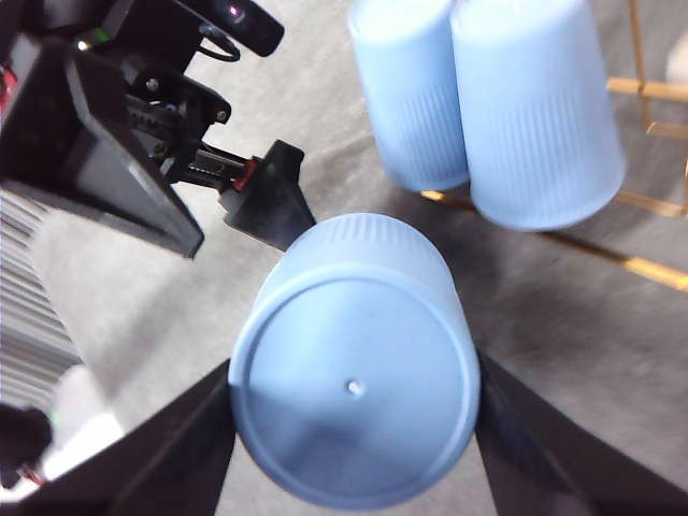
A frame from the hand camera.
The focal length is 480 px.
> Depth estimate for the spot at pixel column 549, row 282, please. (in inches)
11.4
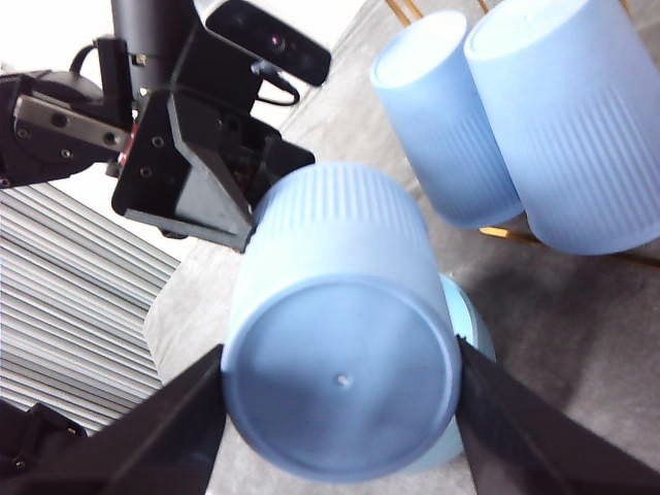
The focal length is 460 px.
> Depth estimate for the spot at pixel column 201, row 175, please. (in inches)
7.3
